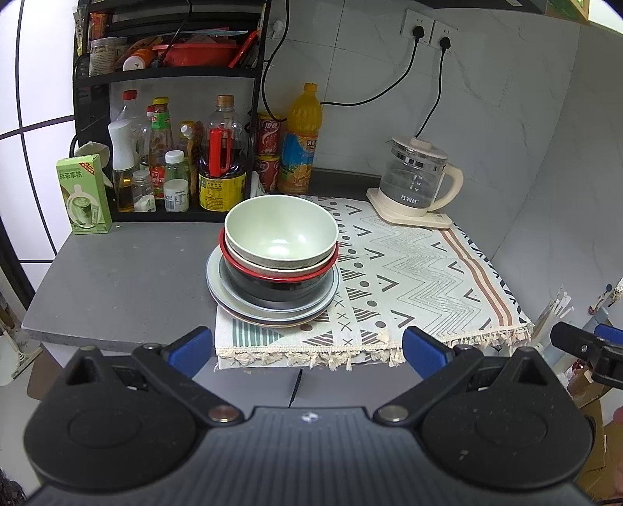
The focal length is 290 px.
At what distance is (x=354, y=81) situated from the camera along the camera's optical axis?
0.626 metres

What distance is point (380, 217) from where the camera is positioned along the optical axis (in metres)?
0.706

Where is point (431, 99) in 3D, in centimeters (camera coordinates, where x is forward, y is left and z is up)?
(67.9, -35.0, 45.5)

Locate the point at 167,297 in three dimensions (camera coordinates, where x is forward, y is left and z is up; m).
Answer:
(0.416, 0.221, -0.061)

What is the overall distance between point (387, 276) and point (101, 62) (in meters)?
0.732

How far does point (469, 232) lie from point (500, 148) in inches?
14.86

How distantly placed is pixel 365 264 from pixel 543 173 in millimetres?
1007

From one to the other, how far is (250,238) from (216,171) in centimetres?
18.8

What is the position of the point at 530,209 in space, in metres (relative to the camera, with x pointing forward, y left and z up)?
(0.975, -0.965, 0.214)

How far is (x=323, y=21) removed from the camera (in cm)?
51.0

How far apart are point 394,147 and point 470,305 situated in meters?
0.406

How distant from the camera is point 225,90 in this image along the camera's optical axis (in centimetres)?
57.9

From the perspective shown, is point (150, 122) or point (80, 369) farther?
point (150, 122)

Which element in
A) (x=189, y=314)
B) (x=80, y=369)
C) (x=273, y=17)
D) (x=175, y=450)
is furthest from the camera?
(x=273, y=17)

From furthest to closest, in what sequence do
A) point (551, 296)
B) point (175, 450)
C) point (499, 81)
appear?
point (551, 296), point (499, 81), point (175, 450)

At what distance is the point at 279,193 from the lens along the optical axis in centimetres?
72.0

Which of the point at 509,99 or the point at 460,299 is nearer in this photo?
the point at 460,299

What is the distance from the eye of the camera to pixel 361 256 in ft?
1.875

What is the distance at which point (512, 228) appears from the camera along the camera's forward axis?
1.085 m

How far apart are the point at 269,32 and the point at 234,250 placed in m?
0.527

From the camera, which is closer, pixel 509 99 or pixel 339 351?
pixel 339 351

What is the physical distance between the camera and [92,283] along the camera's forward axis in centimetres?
39.7

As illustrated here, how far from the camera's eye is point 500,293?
562 millimetres
